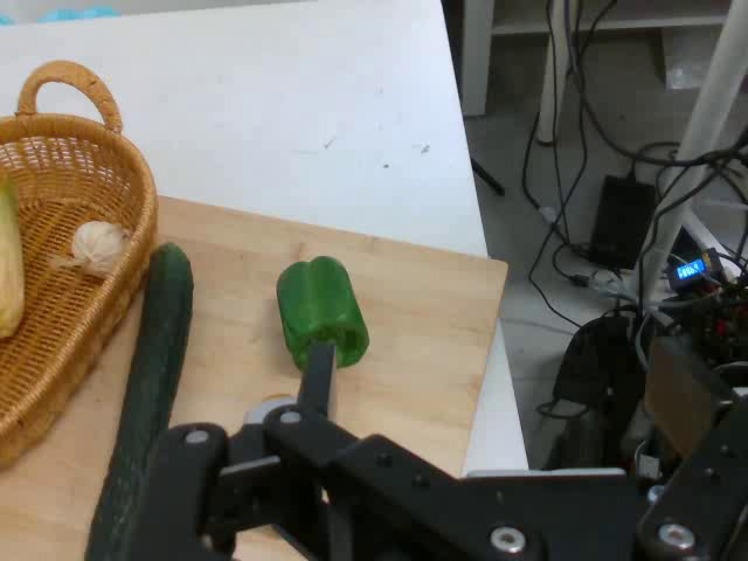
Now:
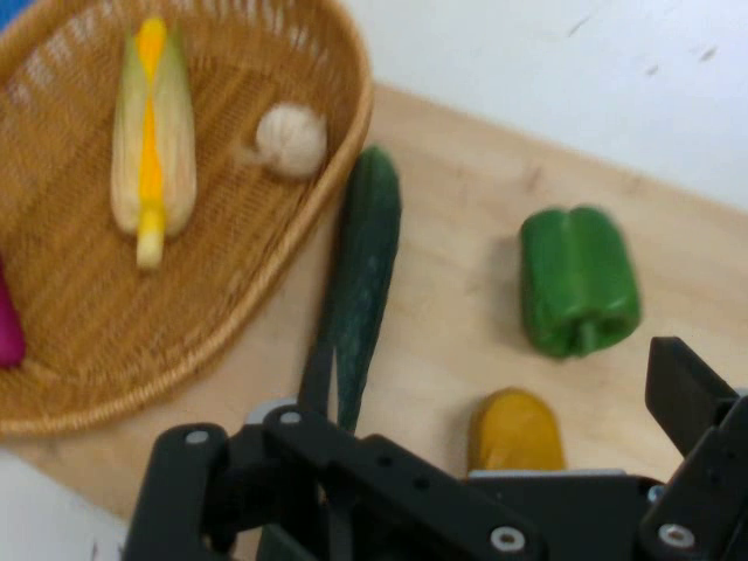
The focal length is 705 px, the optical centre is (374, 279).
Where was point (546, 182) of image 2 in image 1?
[308, 253]
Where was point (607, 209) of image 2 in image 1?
[354, 265]
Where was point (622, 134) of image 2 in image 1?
[365, 213]
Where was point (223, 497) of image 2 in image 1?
on the gripper
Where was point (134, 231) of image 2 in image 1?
out of view
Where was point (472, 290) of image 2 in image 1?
[256, 338]
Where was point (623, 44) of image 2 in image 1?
[363, 151]
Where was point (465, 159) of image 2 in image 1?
[247, 245]
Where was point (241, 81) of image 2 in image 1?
[63, 212]
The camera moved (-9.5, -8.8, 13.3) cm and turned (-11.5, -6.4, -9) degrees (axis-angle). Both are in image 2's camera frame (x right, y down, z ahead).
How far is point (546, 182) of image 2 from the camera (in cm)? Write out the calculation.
Same point in image 1: (308, 253)
Lens distortion: small
Without the rotation = (308, 253) rotated by (11.5, 6.4, 9) degrees = (402, 105)
Shift in x = 402 - 546 = -144 px
Pixels from centre = 402 - 374 = 28 px
Depth = (focal length × move right - pixels from centre × move ahead) / shift = (705 × (-9.5) - 28 × 13.3) / (-144) = (-6697.5 - 372.4) / (-144) = -7069.9 / (-144) = 49.1 cm
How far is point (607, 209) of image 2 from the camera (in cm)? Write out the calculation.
Same point in image 1: (354, 265)
Lens distortion: small
Without the rotation = (354, 265) rotated by (11.5, 6.4, 9) degrees = (447, 124)
Shift in x = 447 - 607 = -160 px
Pixels from centre = 447 - 374 = 73 px
Depth = (focal length × move right - pixels from centre × move ahead) / shift = (705 × (-9.5) - 73 × 13.3) / (-160) = (-6697.5 - 970.9) / (-160) = -7668.4 / (-160) = 47.9 cm
